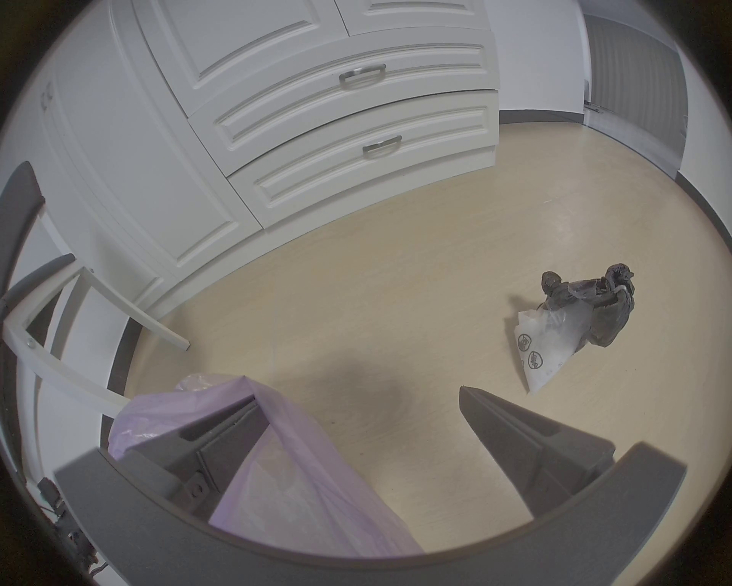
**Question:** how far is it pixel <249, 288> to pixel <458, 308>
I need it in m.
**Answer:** 0.541 m.

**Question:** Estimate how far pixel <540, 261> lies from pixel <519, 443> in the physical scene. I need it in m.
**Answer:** 0.408 m.

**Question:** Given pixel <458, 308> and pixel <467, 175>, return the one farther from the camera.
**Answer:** Pixel <467, 175>.

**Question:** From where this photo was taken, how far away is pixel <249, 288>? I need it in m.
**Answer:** 0.526 m.

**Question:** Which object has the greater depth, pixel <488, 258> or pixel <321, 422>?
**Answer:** Pixel <488, 258>.

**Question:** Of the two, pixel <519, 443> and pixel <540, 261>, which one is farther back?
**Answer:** Pixel <540, 261>.

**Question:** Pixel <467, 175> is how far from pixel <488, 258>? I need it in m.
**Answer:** 0.387 m.

